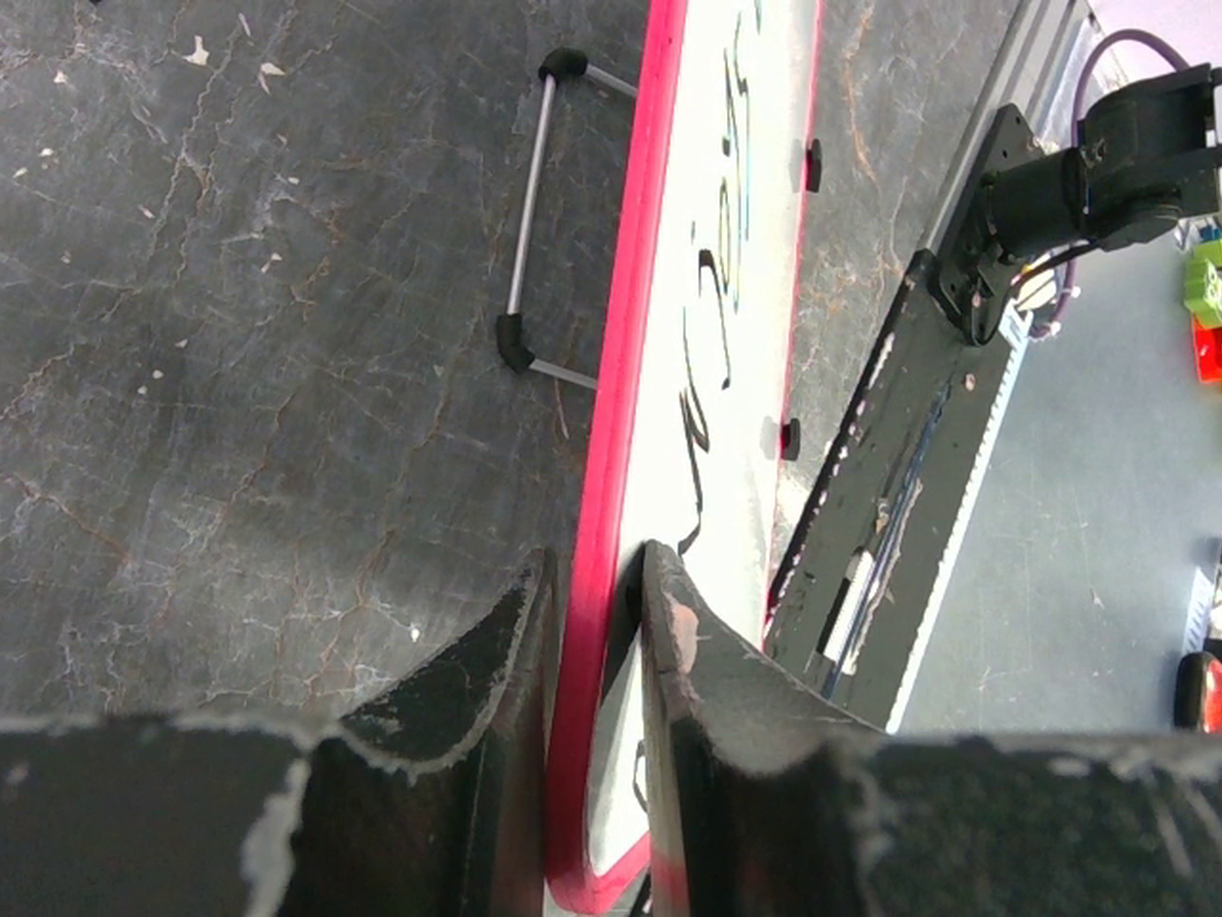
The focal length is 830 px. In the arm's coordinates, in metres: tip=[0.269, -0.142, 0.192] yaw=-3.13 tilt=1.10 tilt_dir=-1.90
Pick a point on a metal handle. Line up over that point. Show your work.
Metal handle: at (524, 256)
Where the gripper would land: (328, 562)
Gap right in the picture: about 0.083 m
Gap up in the picture: about 0.134 m
Picture right, in the arm's axes = (cos(yaw), sin(yaw)) = (cos(-3.13), sin(-3.13)) = (-1.000, -0.012)
Picture up, in the arm's axes = (-sin(yaw), cos(yaw)) = (0.012, -1.000)
Move = gap right * picture right + gap up * picture up = 0.083 * (-1.000, -0.012) + 0.134 * (0.012, -1.000) = (-0.081, -0.135) m
Target = tip + move = (0.269, -0.142) + (-0.081, -0.135) = (0.188, -0.277) m
Length of the move = sqrt((-0.081)^2 + (-0.135)^2) = 0.157 m
Lined up before moving (within 0.02 m)? 0.157 >= 0.02, so no
